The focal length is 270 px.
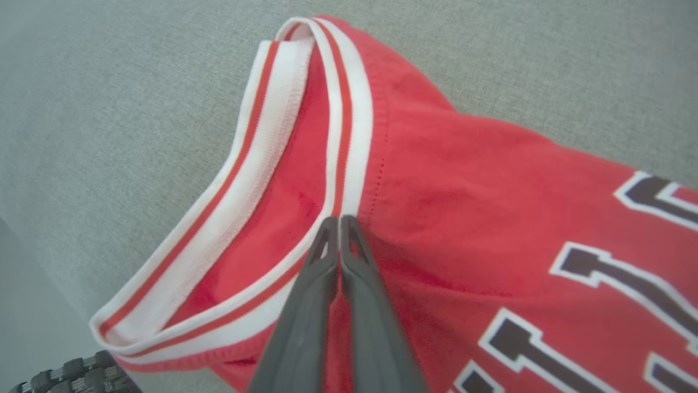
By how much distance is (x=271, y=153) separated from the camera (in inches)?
4.54

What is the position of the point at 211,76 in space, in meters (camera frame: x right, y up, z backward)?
(-0.088, 0.089, -0.169)

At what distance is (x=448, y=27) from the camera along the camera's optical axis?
0.151 meters

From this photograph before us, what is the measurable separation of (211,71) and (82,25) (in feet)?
0.606

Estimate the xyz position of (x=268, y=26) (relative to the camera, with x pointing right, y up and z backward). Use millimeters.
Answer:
(-53, 124, -174)

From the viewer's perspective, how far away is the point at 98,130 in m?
0.182

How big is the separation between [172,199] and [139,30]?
0.520 feet

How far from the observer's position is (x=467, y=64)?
0.460 ft

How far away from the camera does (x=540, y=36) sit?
0.141 metres

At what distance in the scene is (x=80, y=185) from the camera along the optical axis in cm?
17.5

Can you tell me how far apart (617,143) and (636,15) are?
0.312 ft

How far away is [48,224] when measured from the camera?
0.178 meters

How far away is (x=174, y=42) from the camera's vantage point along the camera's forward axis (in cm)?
18.8

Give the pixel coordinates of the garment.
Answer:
(463,180)

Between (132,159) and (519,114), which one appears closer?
(519,114)

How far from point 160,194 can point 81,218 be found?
6.9 centimetres

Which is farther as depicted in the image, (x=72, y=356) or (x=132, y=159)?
(x=72, y=356)

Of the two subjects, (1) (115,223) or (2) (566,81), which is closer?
(2) (566,81)
